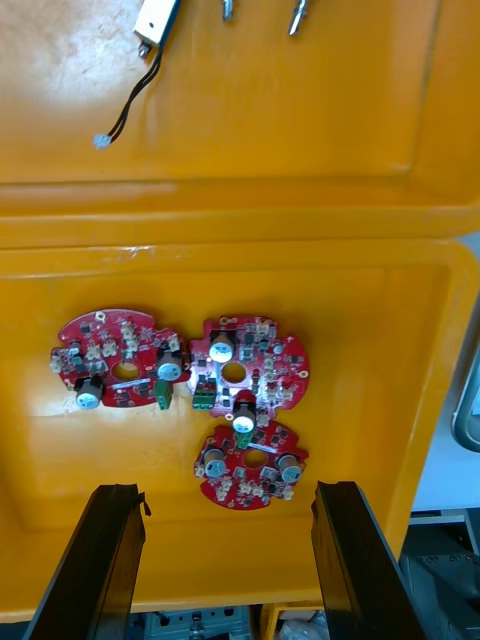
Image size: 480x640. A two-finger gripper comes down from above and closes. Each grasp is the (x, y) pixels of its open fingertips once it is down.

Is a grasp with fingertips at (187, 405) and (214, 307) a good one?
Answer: Yes

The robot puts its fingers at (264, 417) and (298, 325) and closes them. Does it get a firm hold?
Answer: No

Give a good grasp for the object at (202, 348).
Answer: [[175, 310], [176, 411]]

